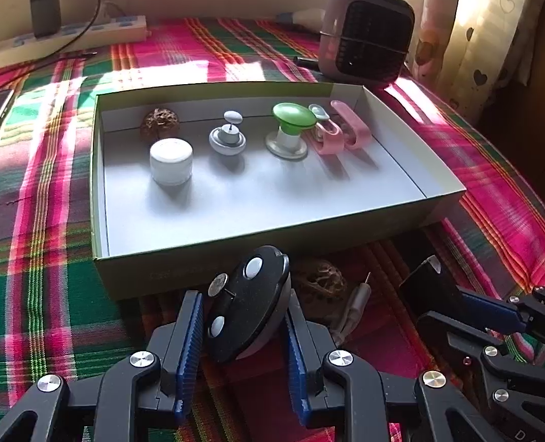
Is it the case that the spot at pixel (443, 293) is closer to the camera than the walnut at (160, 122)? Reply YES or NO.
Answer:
YES.
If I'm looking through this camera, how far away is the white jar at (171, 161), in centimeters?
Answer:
17.7 cm.
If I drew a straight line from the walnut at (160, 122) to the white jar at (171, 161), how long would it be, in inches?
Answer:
1.6 in.
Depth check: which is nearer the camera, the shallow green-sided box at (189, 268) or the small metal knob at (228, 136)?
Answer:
The shallow green-sided box.
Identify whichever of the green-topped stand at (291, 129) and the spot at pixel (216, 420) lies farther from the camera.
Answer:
The green-topped stand at (291, 129).
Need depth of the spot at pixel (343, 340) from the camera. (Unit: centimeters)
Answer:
14.3 cm.
